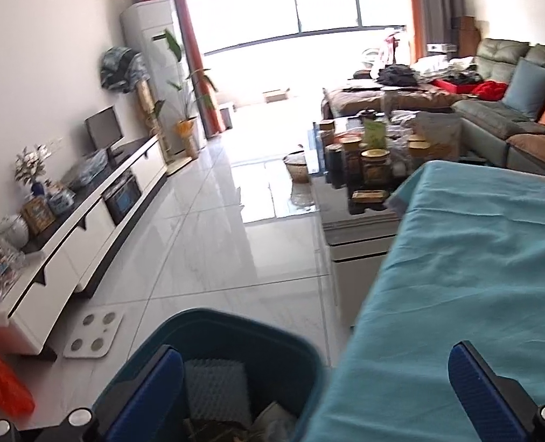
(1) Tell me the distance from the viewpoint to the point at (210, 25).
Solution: about 440.4cm
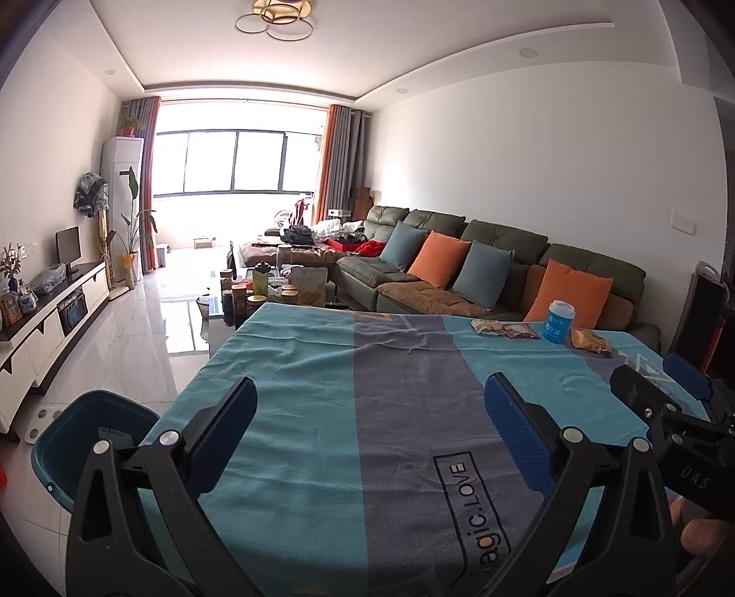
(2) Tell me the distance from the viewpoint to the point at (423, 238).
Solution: about 229.8cm
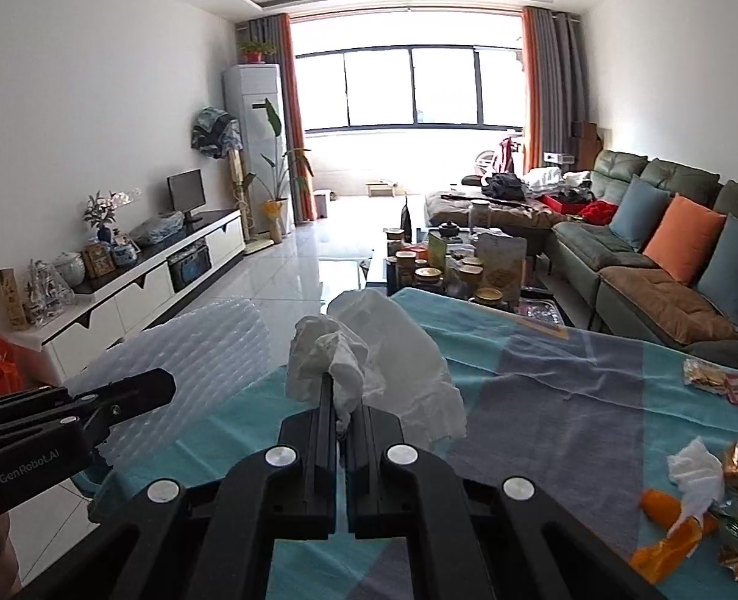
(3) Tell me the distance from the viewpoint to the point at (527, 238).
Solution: about 233.3cm
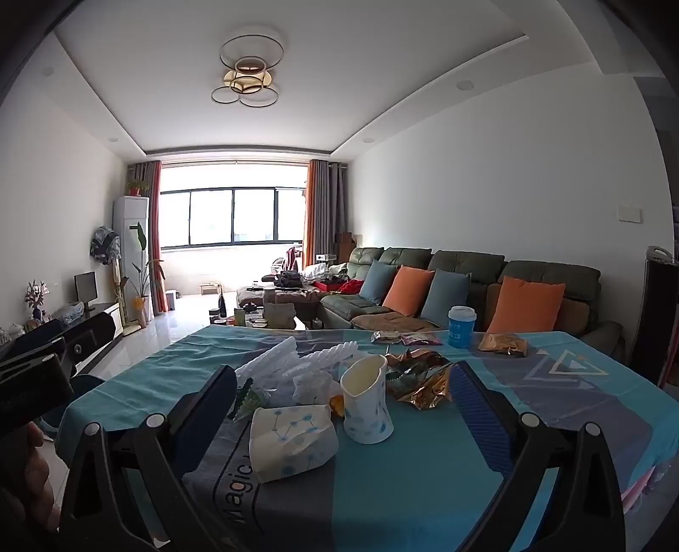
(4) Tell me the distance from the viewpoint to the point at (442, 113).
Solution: about 202.2cm
